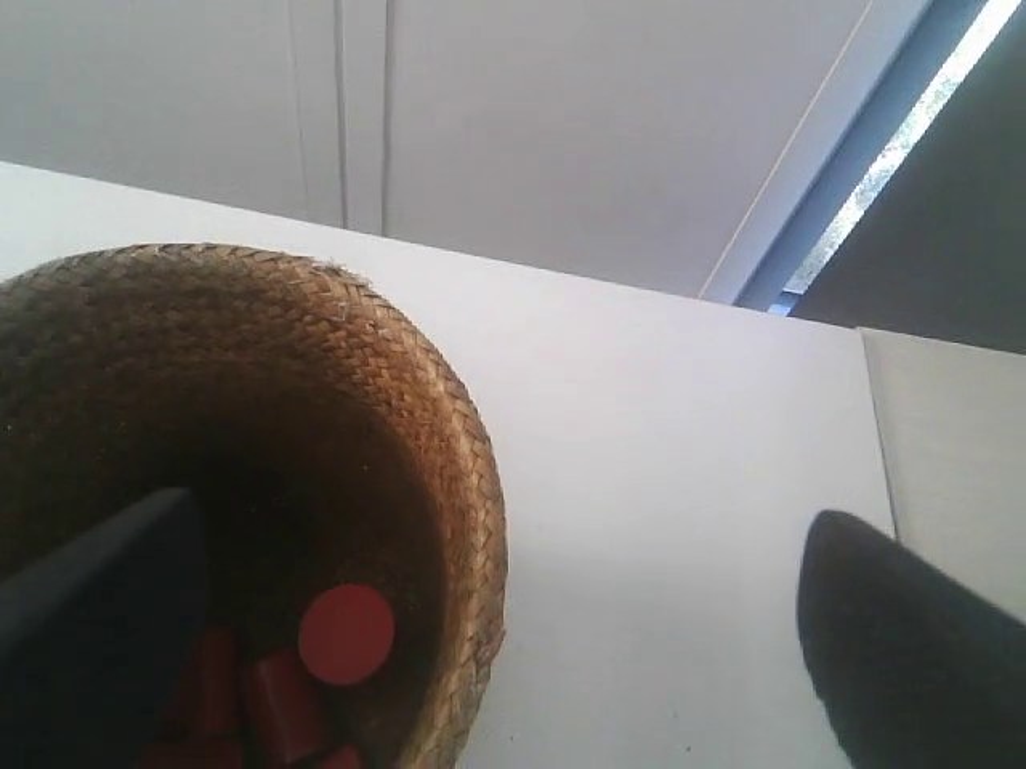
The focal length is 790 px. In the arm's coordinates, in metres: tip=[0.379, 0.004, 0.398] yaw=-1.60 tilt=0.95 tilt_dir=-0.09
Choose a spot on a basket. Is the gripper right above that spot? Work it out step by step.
Basket: at (247, 377)
Where the gripper would land: (456, 725)
Offset right in the image ≈ -0.106 m
Offset up in the image ≈ 0.168 m
Image right, in the arm's axes = (cos(yaw), sin(yaw)) = (cos(-1.60), sin(-1.60)) = (-0.029, -1.000)
Image up, in the arm's axes = (-sin(yaw), cos(yaw)) = (1.000, -0.029)
Move = offset right · image right + offset up · image up = -0.106 · (-0.029, -1.000) + 0.168 · (1.000, -0.029) = (0.171, 0.101) m
Goal = tip + move = (0.379, 0.004) + (0.171, 0.101) = (0.550, 0.105) m
Length of the move = √(0.171² + 0.101²) = 0.199 m
Lined up (within 0.02 m)? 0.199 ≥ 0.02, so no
